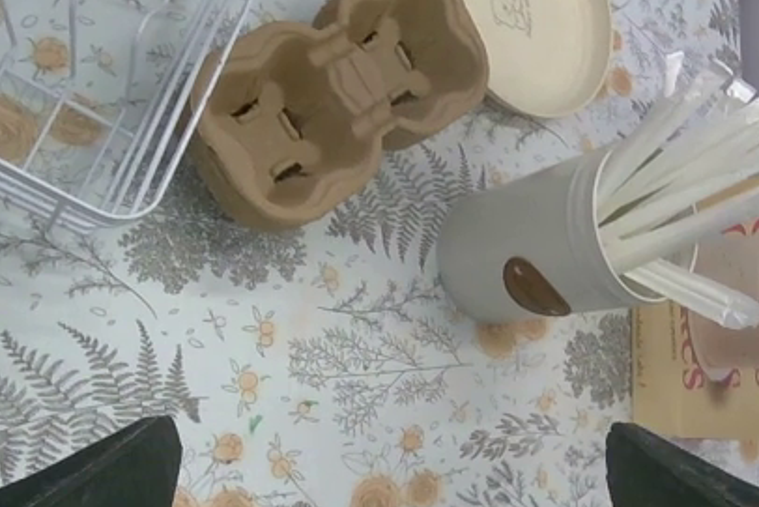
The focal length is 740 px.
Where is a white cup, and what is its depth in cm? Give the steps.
Pixel: (520, 255)
Endpoints: (515, 182), (561, 314)
Size in pixels = √((561 - 515)² + (314 - 182)²) = 140 px
True size ≈ 9.5 cm
Depth = focal length × true size / size in pixels = 740 × 9.5 / 140 = 50.2 cm
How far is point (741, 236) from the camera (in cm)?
58.5
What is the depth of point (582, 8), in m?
0.65
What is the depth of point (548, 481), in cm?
61.0
